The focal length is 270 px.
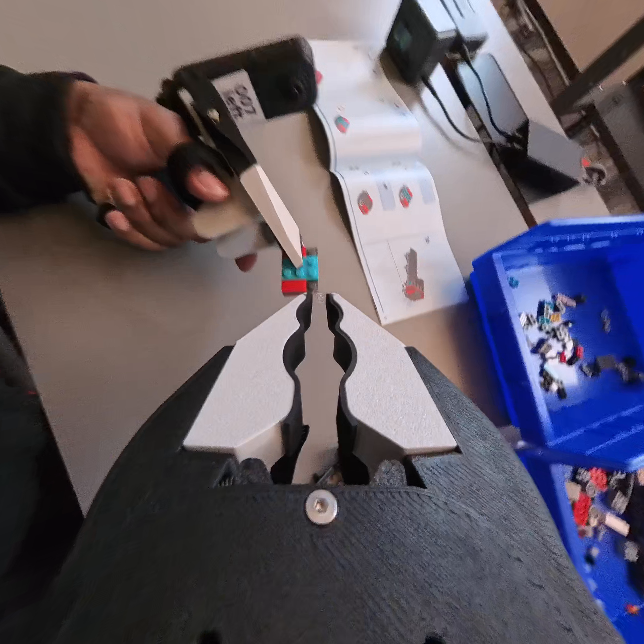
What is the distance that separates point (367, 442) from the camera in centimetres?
6.9

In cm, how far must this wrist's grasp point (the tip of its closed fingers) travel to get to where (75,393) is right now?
22.7

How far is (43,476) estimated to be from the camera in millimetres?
210

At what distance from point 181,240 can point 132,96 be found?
9.5 cm

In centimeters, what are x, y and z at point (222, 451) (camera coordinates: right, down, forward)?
(-2.3, 3.0, 6.4)

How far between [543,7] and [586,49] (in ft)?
1.437

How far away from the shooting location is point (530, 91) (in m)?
0.444

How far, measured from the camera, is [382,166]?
1.115 ft

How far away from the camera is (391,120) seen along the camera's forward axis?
0.334 meters

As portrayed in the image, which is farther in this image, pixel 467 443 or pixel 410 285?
pixel 410 285

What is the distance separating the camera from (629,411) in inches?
11.61

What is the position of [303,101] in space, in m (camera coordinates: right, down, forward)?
(-0.015, -0.186, 0.228)

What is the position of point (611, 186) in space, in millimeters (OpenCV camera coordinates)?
(1844, -864, 1720)

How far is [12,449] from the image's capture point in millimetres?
195

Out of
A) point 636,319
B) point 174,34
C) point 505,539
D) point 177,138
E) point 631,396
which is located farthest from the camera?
point 636,319

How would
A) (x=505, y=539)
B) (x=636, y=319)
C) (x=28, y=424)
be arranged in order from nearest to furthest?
(x=505, y=539) → (x=28, y=424) → (x=636, y=319)

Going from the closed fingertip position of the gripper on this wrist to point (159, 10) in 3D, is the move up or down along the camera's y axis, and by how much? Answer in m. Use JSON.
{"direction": "up", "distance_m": 0.340}

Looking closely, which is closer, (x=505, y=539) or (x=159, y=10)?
(x=505, y=539)

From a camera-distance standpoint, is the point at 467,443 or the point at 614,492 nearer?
the point at 467,443

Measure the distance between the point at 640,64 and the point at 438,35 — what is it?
2223 millimetres

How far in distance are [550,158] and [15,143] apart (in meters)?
0.578

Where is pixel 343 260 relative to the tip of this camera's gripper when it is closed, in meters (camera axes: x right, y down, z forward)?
(0.026, -0.055, 0.153)

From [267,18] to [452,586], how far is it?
52.7cm

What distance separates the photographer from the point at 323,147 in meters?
0.328

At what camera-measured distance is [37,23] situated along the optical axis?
27.2cm

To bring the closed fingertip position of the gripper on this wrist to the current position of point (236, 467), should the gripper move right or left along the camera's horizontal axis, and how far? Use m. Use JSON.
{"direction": "left", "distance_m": 0.018}

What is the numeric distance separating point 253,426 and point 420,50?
48.4cm
